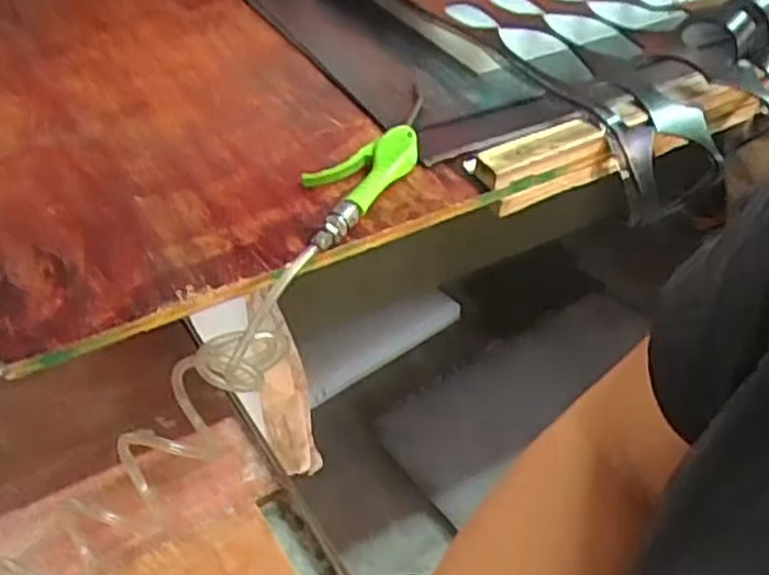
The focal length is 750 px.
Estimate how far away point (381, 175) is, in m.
0.686
